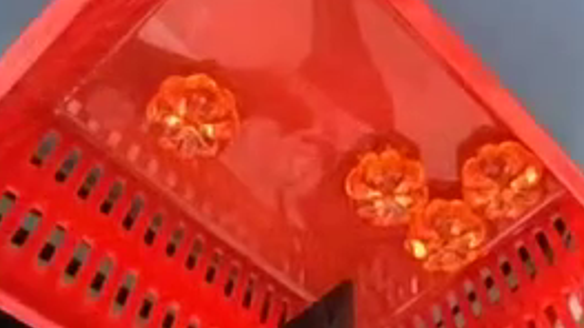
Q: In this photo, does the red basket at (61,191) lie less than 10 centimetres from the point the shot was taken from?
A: No
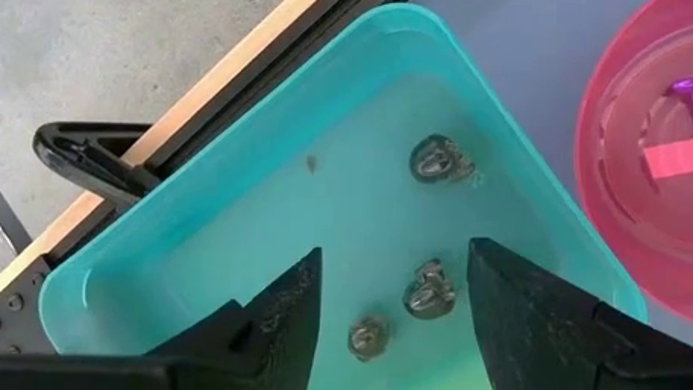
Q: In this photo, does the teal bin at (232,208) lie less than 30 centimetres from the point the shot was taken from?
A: Yes
